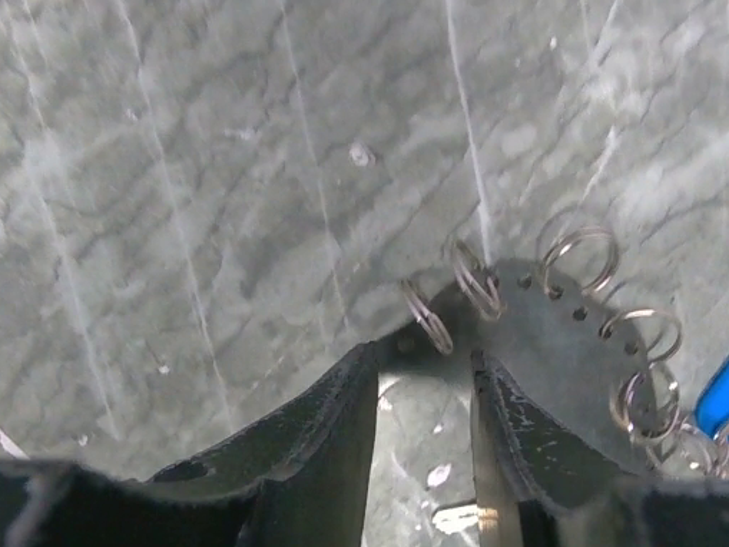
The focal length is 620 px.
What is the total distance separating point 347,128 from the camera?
155 millimetres

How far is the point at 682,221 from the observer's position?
0.541 ft

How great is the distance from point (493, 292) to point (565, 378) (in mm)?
35

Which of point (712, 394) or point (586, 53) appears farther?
point (712, 394)

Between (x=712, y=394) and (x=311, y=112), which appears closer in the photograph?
(x=311, y=112)

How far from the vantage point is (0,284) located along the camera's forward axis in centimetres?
16.1

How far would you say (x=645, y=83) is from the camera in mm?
155

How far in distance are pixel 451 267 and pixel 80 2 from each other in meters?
0.105

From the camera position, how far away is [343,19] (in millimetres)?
149

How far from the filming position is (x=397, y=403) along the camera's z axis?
0.174 meters

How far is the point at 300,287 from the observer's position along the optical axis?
0.540ft

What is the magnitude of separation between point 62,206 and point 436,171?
9.0 centimetres

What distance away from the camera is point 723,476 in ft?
0.609

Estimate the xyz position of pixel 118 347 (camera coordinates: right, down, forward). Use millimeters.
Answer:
(-62, 19, 166)

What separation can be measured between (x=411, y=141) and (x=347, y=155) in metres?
0.017

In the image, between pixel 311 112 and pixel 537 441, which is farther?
pixel 311 112

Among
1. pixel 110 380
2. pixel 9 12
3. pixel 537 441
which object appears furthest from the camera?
pixel 110 380

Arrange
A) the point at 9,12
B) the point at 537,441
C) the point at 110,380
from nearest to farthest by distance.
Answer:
the point at 537,441, the point at 9,12, the point at 110,380

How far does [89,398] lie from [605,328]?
140 millimetres

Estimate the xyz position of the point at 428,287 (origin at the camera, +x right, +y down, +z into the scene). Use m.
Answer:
(0.018, 0.004, 0.166)

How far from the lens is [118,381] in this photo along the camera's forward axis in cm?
16.8

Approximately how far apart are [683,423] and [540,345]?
56mm

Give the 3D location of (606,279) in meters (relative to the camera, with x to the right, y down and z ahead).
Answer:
(0.068, 0.002, 0.167)
